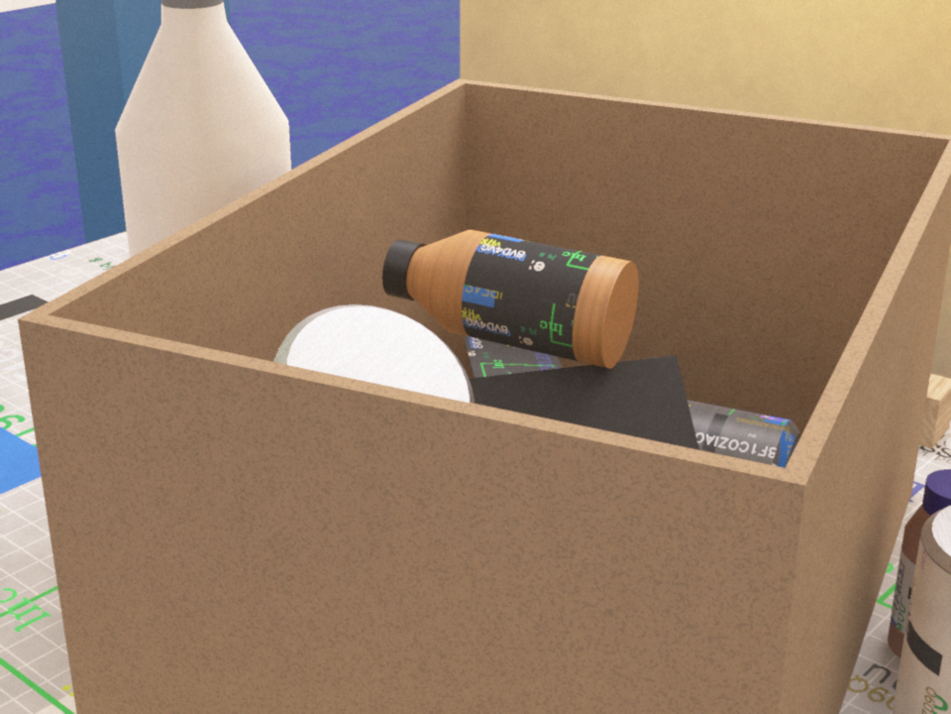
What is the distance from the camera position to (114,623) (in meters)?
0.583

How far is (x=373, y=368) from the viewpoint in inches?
22.54

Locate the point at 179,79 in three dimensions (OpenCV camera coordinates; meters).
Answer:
(-0.145, -0.136, 0.691)

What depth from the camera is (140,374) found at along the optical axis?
0.521m

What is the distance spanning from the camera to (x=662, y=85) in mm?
1373

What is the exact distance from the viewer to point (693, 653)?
18.39 inches

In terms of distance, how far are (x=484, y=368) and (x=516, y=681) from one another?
33.2cm

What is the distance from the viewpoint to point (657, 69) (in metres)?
1.371

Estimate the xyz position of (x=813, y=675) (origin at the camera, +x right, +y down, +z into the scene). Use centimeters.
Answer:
(12.9, 12.2, 53.8)

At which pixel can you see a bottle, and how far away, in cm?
(520, 294), 67.9 cm

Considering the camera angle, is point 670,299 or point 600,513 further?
point 670,299

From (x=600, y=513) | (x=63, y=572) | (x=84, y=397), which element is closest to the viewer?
(x=600, y=513)

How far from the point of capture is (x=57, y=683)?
68.5 cm

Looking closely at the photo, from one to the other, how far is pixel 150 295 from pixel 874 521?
0.344m

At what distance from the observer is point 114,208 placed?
2.525 m

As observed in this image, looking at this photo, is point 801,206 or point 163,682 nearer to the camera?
point 163,682

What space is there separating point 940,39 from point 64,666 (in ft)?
2.837

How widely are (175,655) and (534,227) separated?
39.6 centimetres
